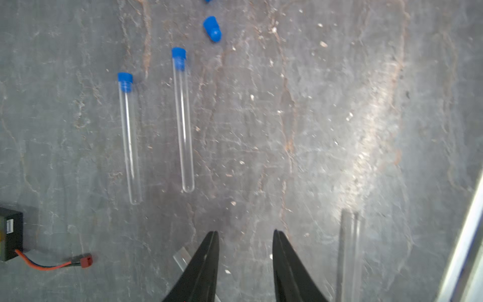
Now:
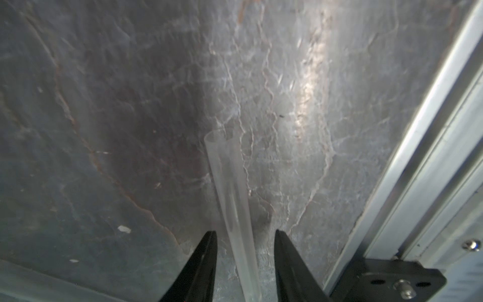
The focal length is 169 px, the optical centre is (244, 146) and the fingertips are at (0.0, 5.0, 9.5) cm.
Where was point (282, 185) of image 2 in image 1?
[380, 256]
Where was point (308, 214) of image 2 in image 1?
[396, 283]
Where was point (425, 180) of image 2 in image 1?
out of view
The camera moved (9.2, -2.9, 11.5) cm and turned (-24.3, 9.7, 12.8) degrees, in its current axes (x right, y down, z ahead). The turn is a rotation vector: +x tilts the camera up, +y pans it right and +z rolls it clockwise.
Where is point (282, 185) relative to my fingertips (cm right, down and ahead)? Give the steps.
Same point in image 1: (380, 256)
Lens distortion: small
Without the rotation = (380, 256) rotated by (24.3, -9.7, -12.8) degrees = (335, 145)
Disparity in x = 335 − 282 = 53 px
Pixels from centre = 335 − 244 = 91 px
Depth = (focal length × move right − pixels from centre × move ahead) ÷ disparity = (169 × 9.2 − 91 × 11.5) ÷ 53 = (1554.8 − 1046.5) ÷ 53 = 508.3 ÷ 53 = 9.6 cm
Right of the camera = (x − centre x) × depth ÷ focal length = (282 − 244) × 9.6 ÷ 169 = 2.2 cm
Down from the camera = (y − centre y) × depth ÷ focal length = (185 − 146) × 9.6 ÷ 169 = 2.2 cm
From the fingertips = (right, down, depth) − fingertips = (2.2, 2.2, 9.6) − (0.0, 5.0, 9.5) = (2.2, -2.8, 0.1) cm
Would closing now pinch that exact spot? no
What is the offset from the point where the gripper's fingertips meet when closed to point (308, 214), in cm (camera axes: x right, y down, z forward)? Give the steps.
Same point in image 1: (396, 283)
Lens distortion: small, but non-square pixels can throw off triangulation
Depth by eye ≈ 10.5 cm
Right of the camera ≈ 4.0 cm
Down from the camera ≈ 4.0 cm
From the fingertips = (right, down, depth) − fingertips = (4.0, 4.0, 10.5) − (0.0, 5.0, 9.5) = (4.0, -1.0, 1.0) cm
Would closing now pinch that exact spot? maybe
